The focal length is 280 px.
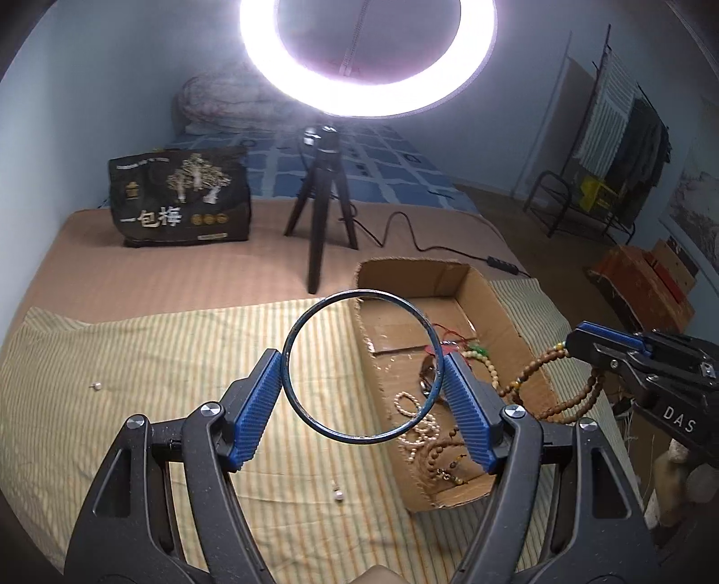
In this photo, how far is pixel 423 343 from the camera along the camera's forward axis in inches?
12.20

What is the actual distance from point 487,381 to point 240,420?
0.972ft

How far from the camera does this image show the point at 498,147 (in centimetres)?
160.8

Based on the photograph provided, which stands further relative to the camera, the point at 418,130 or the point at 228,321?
the point at 418,130

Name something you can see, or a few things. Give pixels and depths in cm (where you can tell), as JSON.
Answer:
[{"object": "black tripod", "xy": [322, 216], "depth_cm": 32.6}, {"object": "rack", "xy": [619, 134]}, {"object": "rolled quilt", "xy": [216, 102], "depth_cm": 74.7}, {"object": "blue checked sheet", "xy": [383, 165], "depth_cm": 80.4}, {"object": "striped yellow cloth", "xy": [157, 359], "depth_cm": 22.9}, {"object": "thin metal bangle", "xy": [361, 365]}]

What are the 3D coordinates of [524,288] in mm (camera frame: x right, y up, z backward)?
(299, -9, -443)

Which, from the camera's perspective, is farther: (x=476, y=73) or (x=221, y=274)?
(x=221, y=274)

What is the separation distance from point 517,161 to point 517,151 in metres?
0.083

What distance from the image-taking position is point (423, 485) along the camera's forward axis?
0.632 ft

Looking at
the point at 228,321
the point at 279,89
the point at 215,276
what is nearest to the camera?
the point at 279,89

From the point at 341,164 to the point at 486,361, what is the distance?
0.300m

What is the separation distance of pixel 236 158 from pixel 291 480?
0.376m

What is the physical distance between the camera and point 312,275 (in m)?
0.353

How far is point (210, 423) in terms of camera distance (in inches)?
2.45

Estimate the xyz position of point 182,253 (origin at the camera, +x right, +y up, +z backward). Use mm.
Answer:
(-268, 46, -353)

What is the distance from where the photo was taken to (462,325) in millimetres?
344

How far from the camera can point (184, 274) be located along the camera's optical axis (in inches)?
12.83

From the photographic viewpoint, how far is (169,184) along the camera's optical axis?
307 millimetres
